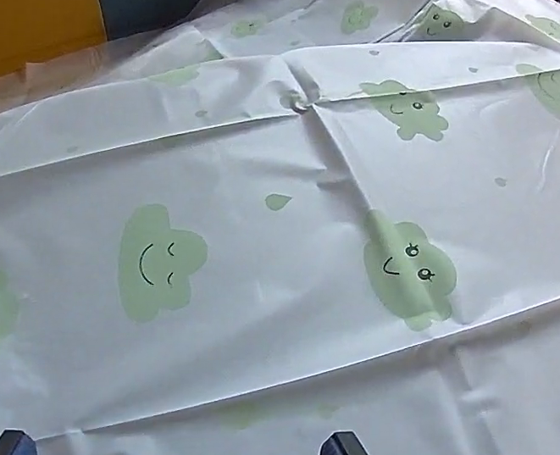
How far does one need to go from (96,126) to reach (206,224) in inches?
4.49

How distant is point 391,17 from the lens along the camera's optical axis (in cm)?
51.5

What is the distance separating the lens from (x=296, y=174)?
287 millimetres

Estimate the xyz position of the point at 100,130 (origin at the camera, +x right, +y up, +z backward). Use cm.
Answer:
(-11.1, 6.4, -31.3)

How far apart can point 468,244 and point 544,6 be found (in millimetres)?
385

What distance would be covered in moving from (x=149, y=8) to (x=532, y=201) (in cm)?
68.9

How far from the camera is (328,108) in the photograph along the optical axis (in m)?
0.322

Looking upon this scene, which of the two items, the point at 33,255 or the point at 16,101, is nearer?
the point at 33,255

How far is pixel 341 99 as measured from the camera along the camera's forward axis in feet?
1.073

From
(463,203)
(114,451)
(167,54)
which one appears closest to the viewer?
(114,451)

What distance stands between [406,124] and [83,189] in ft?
0.648

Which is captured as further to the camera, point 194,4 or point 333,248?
point 194,4

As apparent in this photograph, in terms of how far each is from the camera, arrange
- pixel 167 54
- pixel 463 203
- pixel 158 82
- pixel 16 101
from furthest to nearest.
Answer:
pixel 16 101 > pixel 167 54 > pixel 158 82 > pixel 463 203

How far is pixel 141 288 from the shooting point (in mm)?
240

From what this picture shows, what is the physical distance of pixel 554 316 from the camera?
0.757 feet

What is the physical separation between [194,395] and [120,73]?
0.499 metres

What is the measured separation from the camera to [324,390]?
0.208 metres

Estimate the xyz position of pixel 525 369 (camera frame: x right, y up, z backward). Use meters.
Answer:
(0.115, -0.059, -0.213)

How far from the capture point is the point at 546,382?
20.9cm

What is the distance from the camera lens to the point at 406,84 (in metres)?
0.343

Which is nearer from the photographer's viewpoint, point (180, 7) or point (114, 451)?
point (114, 451)

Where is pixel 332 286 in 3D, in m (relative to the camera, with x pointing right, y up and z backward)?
(0.025, -0.027, -0.241)

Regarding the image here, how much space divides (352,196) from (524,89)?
0.184 m
